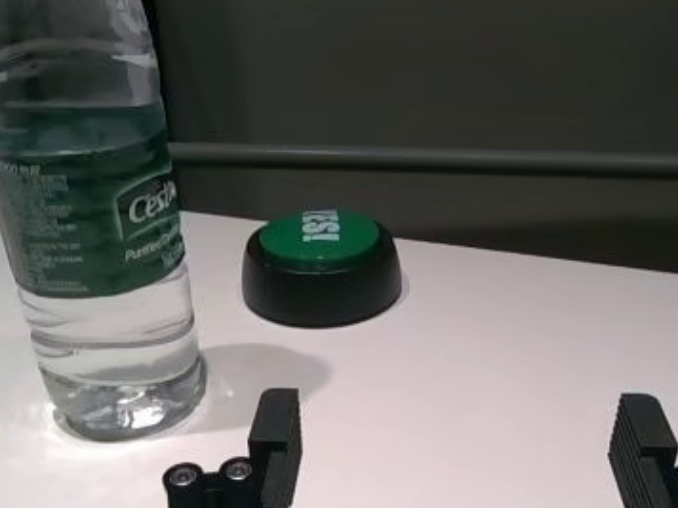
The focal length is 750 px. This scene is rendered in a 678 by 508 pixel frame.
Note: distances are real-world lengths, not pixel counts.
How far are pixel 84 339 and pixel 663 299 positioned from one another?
29.2 cm

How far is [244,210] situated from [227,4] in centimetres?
26.9

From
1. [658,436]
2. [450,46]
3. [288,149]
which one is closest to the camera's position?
[658,436]

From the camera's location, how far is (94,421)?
304 mm

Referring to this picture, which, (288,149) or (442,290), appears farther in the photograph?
(288,149)

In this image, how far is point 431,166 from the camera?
29.94 inches

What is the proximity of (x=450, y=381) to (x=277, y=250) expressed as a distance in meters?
0.11

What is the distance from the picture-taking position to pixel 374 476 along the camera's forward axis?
0.28m

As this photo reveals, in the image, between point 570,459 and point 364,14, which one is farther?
point 364,14

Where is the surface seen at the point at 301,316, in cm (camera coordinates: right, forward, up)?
(-1.8, 38.3, -3.2)

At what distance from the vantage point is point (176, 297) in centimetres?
29.9

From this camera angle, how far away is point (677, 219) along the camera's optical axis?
0.93 metres

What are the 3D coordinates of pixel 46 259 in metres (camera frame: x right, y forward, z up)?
(-0.101, 0.270, -0.003)

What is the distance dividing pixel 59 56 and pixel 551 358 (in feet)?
0.79

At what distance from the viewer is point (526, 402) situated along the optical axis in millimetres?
318

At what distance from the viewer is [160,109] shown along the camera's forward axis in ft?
0.91

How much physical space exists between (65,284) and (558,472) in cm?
19.4

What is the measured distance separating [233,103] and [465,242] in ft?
1.15

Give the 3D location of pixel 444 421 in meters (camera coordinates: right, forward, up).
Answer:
(0.045, 0.310, -0.071)

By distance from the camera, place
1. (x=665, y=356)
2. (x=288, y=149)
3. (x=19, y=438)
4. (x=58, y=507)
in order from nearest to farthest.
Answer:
(x=58, y=507) → (x=19, y=438) → (x=665, y=356) → (x=288, y=149)

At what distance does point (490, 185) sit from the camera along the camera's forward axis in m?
0.97

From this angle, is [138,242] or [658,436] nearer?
[658,436]

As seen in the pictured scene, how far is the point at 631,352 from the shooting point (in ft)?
1.15
